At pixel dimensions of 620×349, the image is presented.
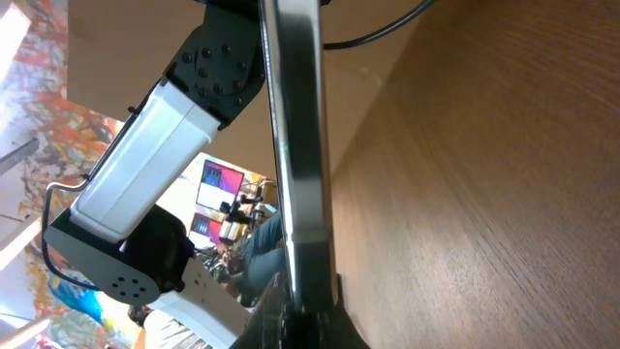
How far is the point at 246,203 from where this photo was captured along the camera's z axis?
2168 millimetres

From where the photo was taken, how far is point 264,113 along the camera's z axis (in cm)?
82.7

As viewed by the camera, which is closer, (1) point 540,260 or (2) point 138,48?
(1) point 540,260

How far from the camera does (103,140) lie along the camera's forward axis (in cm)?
247.7

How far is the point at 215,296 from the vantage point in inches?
15.92

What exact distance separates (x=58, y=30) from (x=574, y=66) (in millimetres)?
2810

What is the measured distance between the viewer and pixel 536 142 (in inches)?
12.53

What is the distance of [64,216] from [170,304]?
0.148 m

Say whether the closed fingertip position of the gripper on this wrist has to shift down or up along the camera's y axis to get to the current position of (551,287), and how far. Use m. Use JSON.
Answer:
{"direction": "down", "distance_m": 0.060}

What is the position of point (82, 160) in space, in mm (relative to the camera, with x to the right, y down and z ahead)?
(-1833, -107, 2547)

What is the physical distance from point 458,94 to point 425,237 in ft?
0.723

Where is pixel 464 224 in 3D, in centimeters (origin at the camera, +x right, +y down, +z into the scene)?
(18.8, 6.1, 37.3)

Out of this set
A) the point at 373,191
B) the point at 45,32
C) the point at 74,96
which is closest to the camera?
the point at 373,191

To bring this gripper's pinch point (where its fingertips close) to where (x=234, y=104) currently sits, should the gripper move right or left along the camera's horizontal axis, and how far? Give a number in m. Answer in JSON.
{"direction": "left", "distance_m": 0.053}

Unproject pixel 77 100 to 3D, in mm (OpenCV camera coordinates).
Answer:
(-593, -188, 802)

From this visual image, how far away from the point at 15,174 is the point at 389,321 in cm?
332.0

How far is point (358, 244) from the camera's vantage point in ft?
2.043

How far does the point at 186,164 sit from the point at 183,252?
0.520 ft

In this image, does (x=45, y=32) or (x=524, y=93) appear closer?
(x=524, y=93)

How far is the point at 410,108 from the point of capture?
0.609 m

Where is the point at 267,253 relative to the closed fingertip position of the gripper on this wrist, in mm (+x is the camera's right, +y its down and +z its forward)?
(-199, 371, 1503)

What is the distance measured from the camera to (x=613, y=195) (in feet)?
0.786

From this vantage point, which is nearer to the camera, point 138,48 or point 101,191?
point 101,191

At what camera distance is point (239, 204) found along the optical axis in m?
2.165

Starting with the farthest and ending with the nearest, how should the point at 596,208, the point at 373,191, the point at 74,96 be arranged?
the point at 74,96
the point at 373,191
the point at 596,208

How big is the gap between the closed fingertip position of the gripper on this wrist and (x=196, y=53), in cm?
18.2

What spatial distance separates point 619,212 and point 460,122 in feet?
0.774
